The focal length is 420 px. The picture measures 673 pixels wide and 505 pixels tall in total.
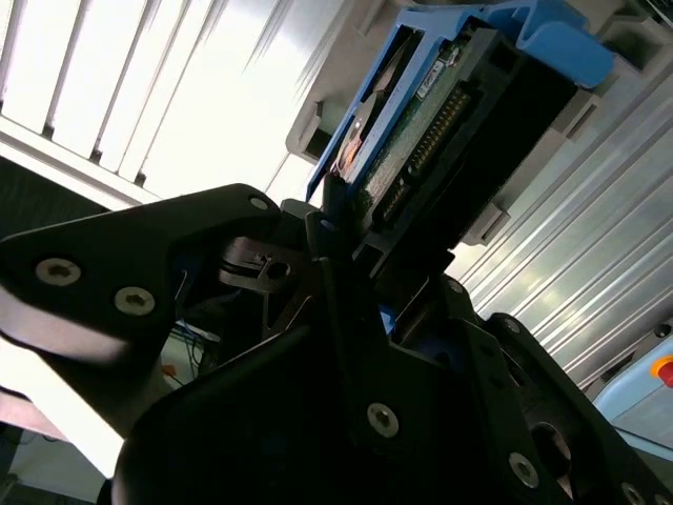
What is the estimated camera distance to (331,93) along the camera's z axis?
325 mm

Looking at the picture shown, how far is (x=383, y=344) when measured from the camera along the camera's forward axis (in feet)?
0.277

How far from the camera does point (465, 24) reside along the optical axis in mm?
110

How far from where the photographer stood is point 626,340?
0.476m

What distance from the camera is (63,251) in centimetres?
7.2

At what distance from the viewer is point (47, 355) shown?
0.217 ft

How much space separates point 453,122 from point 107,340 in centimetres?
8.8

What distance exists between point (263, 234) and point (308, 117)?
24.7 centimetres

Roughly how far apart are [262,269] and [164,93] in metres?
0.282

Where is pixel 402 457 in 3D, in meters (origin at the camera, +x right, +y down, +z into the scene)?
(0.010, 0.032, 0.064)

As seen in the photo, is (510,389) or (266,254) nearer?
(510,389)

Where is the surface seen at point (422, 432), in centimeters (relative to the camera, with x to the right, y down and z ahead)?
(1.5, 3.2, 7.1)

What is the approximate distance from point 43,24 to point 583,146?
1.446ft

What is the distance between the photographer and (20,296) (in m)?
0.062

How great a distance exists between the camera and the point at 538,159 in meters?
0.358

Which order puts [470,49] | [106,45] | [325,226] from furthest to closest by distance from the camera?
[106,45] → [325,226] → [470,49]
